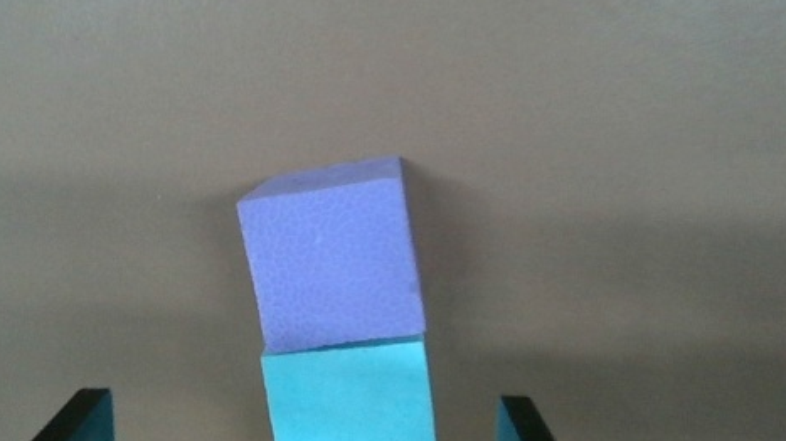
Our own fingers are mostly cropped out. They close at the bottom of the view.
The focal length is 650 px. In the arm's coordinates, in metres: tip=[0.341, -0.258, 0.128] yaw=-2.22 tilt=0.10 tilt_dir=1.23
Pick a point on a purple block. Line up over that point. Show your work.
Purple block: at (329, 241)
Spot straight below the gripper: (337, 327)
Gap right in the image ≈ -0.003 m
Gap up in the image ≈ 0.033 m
Image right, in the arm's axes = (cos(yaw), sin(yaw)) = (cos(-2.22), sin(-2.22)) = (-0.605, -0.797)
Image up, in the arm's axes = (-sin(yaw), cos(yaw)) = (0.797, -0.605)
Move = gap right × image right + gap up × image up = -0.003 × (-0.605, -0.797) + 0.033 × (0.797, -0.605) = (0.028, -0.018) m
Goal = tip + move = (0.341, -0.258) + (0.028, -0.018) = (0.369, -0.276) m
Length of the move = √(0.028² + (-0.018)²) = 0.033 m
Lined up before the move (within 0.02 m)? 0.033 ≥ 0.02, so no
